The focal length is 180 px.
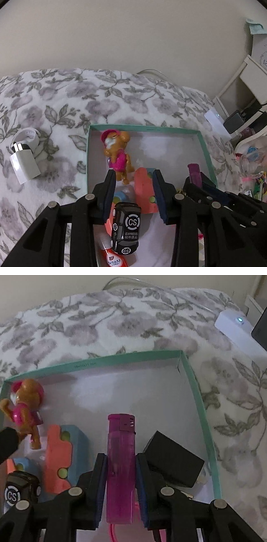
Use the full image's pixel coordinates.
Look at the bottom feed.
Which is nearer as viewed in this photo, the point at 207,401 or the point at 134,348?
the point at 207,401

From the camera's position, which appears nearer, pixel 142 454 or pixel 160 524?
pixel 160 524

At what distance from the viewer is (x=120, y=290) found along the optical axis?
11.83 inches

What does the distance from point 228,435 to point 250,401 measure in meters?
0.066

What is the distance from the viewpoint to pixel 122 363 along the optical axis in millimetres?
202

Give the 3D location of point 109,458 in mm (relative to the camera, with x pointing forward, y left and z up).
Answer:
(116, 16, -34)

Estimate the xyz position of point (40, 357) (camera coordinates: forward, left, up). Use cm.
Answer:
(23.2, 14.1, 8.0)

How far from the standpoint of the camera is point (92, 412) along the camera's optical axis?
0.634 feet

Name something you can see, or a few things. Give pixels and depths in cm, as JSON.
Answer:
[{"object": "purple lighter", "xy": [120, 468], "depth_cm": 11.2}, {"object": "black adapter", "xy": [172, 464], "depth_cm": 13.3}]

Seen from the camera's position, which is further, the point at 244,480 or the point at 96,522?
the point at 244,480

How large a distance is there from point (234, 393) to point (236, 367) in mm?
48

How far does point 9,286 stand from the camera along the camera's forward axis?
0.830ft

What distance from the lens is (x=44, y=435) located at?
18.3cm

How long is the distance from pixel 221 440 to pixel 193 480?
0.079 metres

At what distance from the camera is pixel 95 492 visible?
0.075 metres

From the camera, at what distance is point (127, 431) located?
0.124 meters

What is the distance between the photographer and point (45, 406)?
0.196 meters

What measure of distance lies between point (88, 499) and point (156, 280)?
16.72 inches
